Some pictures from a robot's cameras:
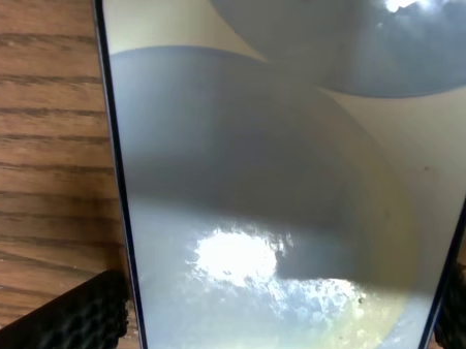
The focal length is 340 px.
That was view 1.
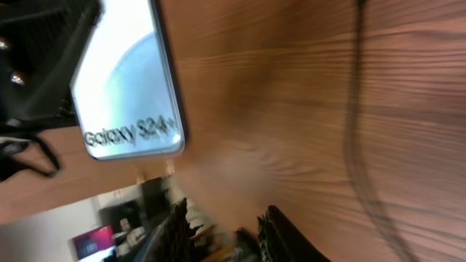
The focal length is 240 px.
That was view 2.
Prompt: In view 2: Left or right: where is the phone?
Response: Left

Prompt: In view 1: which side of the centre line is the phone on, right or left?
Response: Right

